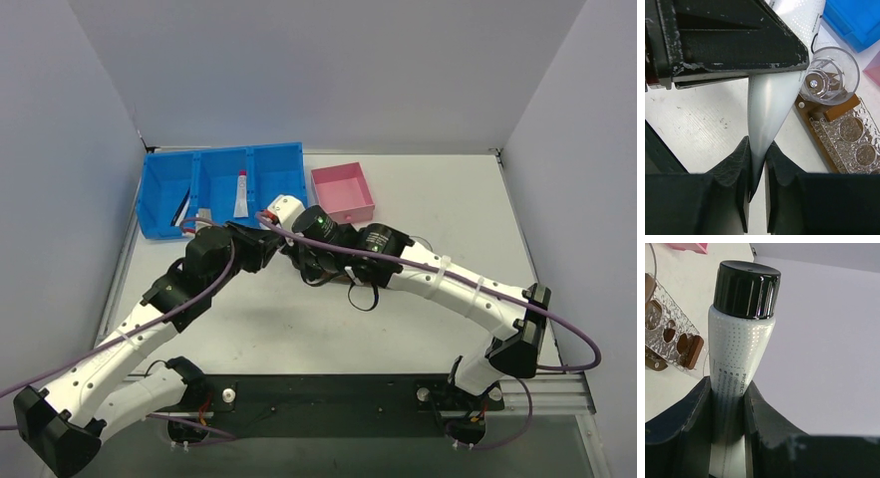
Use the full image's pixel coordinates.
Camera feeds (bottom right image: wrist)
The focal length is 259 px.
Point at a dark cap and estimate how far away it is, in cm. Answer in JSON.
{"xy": [747, 289], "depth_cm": 9.9}
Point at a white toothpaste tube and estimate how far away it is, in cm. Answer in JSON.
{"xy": [741, 337], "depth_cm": 10.6}
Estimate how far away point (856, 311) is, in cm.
81.3
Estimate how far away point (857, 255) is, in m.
0.767
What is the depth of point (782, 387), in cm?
81.5
